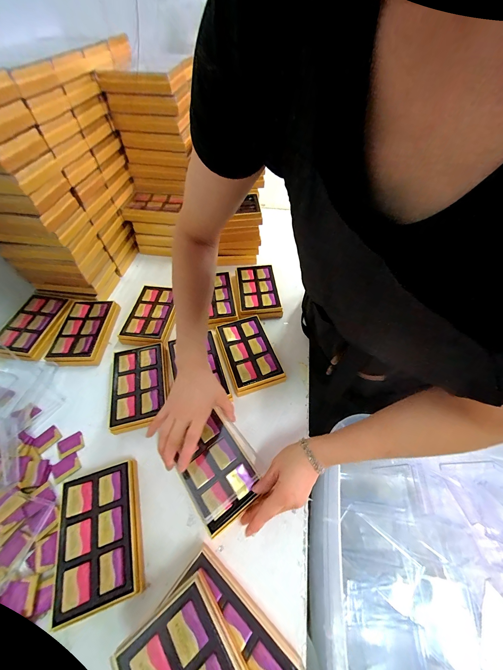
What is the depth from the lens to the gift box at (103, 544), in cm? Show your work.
Opposite edges: (131, 459), (53, 629)
Real span parallel to the image plane ≈ 27.1 cm
Span in pixels = √((131 - 53)² + (629 - 459)²) = 187 px
Focal length ≈ 250 px
Distance from the camera = focal length · real span / span in pixels = 250 · 27.1 / 187 = 36.2 cm
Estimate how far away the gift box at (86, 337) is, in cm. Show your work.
Opposite edges: (95, 301), (70, 366)
Real span parallel to the image plane ≈ 15.7 cm
Span in pixels = √((95 - 70)² + (366 - 301)²) = 70 px
Distance from the camera = focal length · real span / span in pixels = 250 · 15.7 / 70 = 56.1 cm
